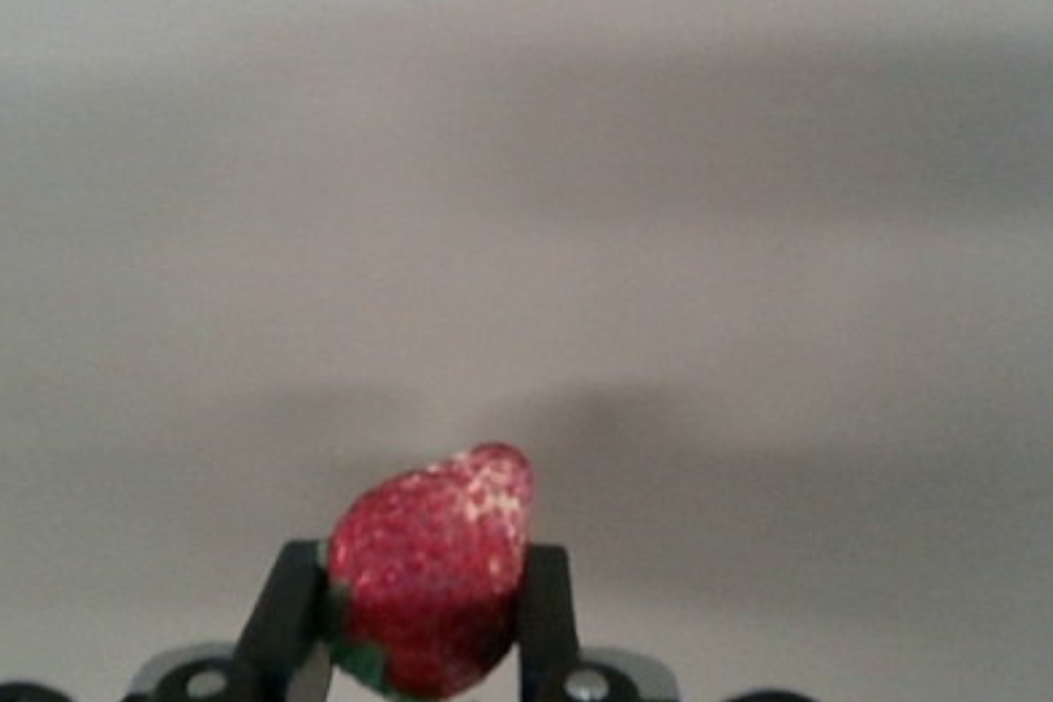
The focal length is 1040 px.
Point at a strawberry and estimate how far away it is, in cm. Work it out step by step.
Location: (422, 561)
Edges: (326, 567), (518, 585)
Apparent size = √((518 - 326)² + (585 - 567)²) = 193 px
True size ≈ 2.6 cm
Depth = focal length × true size / apparent size = 1040 × 2.6 / 193 = 14.0 cm
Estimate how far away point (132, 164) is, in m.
0.197
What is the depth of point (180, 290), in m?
0.203
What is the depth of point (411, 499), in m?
0.140
